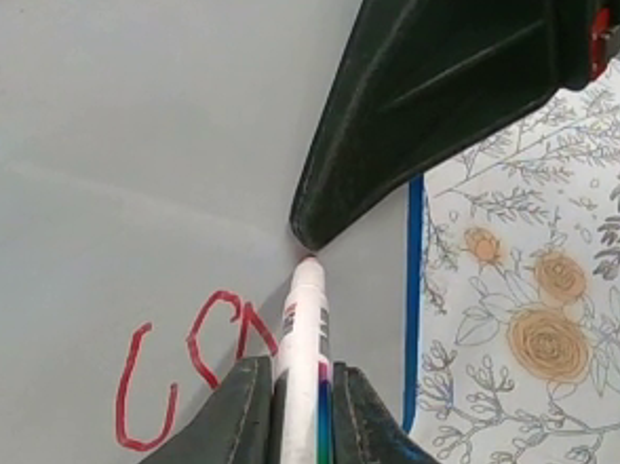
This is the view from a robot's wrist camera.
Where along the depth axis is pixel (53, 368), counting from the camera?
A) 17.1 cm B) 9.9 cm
A
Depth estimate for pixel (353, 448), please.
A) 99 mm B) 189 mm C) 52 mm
A
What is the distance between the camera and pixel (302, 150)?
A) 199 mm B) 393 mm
A
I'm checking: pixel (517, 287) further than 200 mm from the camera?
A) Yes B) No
A
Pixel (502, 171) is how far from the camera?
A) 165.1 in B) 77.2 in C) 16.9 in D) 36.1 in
C
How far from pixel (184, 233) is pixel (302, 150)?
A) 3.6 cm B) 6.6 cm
A
